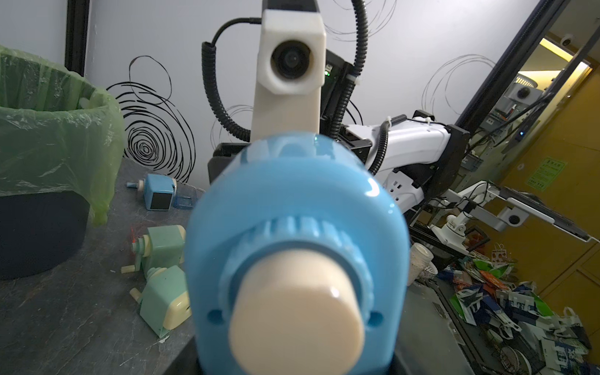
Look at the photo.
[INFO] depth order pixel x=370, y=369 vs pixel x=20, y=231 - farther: pixel x=20, y=231
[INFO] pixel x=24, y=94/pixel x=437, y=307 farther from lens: pixel x=437, y=307
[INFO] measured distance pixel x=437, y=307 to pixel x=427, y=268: 0.117 m
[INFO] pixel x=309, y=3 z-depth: 0.130 m
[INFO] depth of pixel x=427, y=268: 0.843 m
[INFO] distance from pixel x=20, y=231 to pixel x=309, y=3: 0.423 m
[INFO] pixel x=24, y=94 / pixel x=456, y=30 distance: 0.857 m
